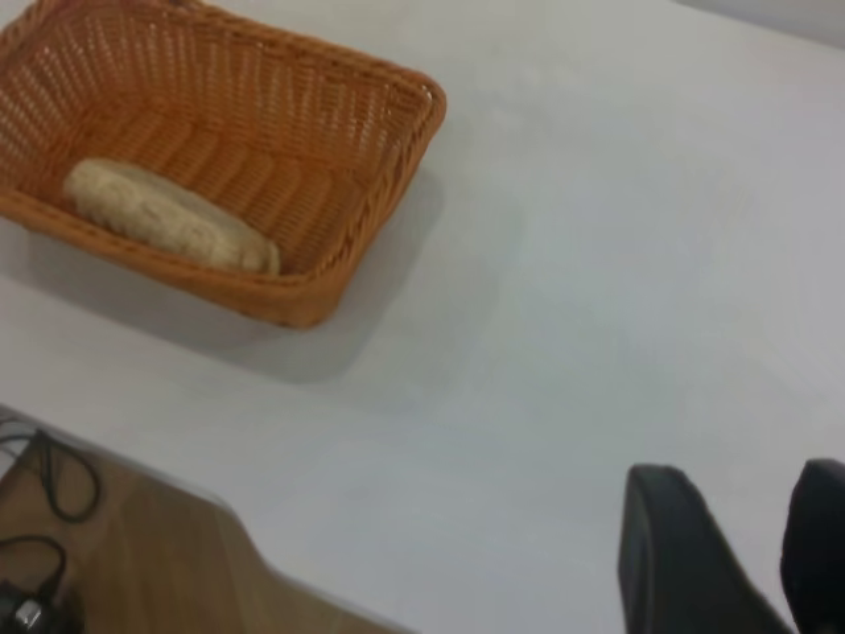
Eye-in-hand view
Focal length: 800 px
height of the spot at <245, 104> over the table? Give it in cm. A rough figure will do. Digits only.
3

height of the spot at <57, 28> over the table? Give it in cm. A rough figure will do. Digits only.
8

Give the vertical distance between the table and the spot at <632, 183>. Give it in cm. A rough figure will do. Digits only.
0

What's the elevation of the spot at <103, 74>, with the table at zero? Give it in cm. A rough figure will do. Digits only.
3

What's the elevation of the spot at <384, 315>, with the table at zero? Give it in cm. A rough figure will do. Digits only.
0

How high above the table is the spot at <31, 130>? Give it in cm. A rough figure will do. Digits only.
4

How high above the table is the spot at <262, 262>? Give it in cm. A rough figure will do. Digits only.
5

